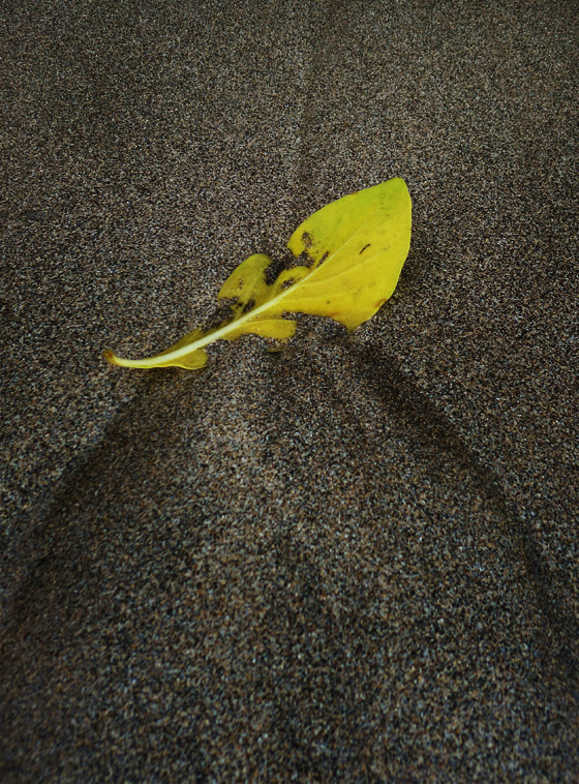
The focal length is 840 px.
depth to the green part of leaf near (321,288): 0.282 m
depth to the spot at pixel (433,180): 0.322 m
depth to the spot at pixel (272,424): 0.258 m
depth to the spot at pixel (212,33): 0.374 m
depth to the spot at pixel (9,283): 0.289 m
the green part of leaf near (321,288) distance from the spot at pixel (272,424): 0.053 m
